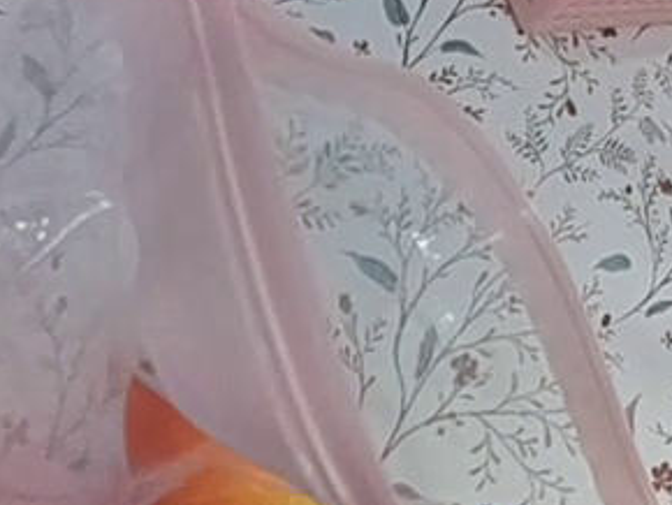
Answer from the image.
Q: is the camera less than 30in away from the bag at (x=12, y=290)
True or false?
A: true
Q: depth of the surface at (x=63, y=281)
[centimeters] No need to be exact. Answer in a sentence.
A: Measured from the camera, the surface at (x=63, y=281) is 33cm away.
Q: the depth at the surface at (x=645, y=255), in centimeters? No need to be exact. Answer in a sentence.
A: In camera coordinates, the surface at (x=645, y=255) has a depth of 43cm.
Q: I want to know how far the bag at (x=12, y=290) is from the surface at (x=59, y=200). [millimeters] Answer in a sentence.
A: The distance from the bag at (x=12, y=290) to the surface at (x=59, y=200) is 46mm.
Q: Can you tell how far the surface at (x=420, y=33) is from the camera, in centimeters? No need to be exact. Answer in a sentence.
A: The surface at (x=420, y=33) is at a depth of 43cm.
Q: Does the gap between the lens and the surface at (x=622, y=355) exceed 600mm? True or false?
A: false
